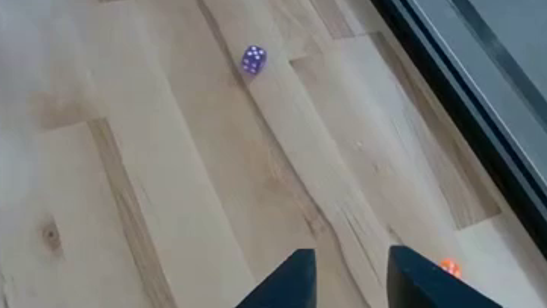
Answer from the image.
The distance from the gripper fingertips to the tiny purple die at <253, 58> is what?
10.2 in.
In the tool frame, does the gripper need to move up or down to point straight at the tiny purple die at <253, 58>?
Up.
